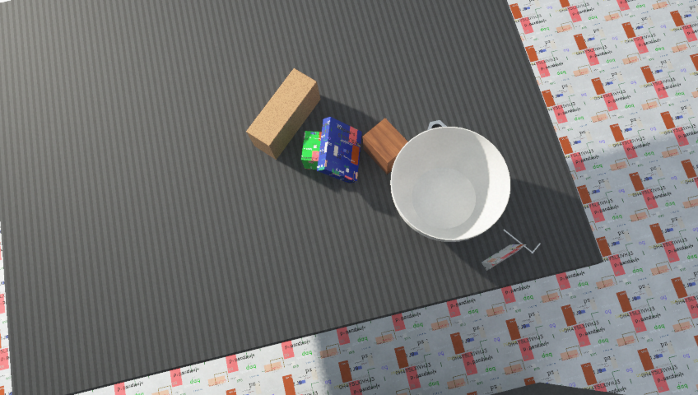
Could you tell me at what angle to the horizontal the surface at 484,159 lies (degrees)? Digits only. 69
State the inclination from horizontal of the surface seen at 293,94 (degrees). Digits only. 0
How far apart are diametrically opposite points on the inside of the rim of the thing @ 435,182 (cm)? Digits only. 19
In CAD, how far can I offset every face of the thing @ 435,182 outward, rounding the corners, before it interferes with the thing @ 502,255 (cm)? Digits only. 5
